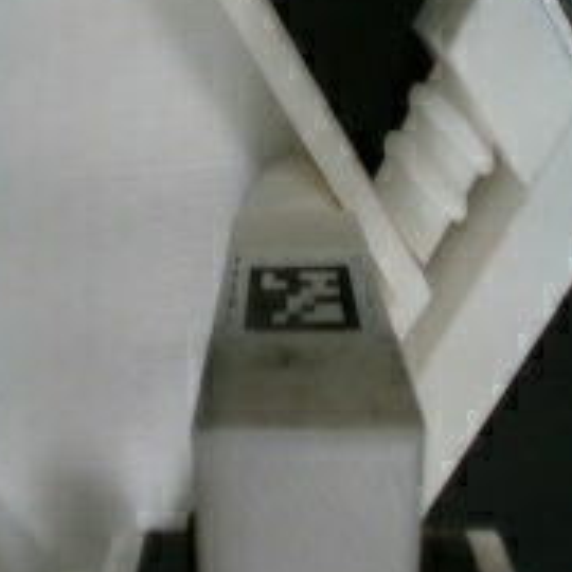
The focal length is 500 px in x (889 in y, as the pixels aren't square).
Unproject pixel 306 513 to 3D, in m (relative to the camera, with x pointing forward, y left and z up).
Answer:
(0.064, -0.003, -0.016)

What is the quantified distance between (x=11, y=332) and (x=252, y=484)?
4.99 inches

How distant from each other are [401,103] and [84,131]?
0.309ft

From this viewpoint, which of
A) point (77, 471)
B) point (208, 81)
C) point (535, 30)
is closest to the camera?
point (535, 30)

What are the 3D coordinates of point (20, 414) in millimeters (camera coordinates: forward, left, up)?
(165, 89, -24)

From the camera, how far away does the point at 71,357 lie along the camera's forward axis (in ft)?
0.531

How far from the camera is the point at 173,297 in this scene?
0.159 metres

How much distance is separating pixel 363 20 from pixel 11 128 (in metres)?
0.104

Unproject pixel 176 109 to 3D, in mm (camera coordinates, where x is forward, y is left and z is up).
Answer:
(147, 32, 29)

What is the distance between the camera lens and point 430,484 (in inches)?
5.73

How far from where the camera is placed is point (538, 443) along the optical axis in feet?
0.591

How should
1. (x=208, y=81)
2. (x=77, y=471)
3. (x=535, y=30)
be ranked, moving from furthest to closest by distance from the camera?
1. (x=77, y=471)
2. (x=208, y=81)
3. (x=535, y=30)

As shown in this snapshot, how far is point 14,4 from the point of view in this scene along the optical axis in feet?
0.451

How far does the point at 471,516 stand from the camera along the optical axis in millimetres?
185

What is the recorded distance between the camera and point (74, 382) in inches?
6.45

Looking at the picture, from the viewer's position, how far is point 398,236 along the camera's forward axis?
13.6 cm

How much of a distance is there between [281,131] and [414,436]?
95 mm

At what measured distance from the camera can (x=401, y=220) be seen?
5.44 inches

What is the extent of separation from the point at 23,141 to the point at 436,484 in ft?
0.435

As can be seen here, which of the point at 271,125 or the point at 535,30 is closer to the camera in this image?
the point at 535,30

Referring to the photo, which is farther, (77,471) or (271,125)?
(77,471)

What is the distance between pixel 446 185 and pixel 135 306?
9.6cm

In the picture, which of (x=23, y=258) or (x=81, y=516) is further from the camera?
(x=81, y=516)
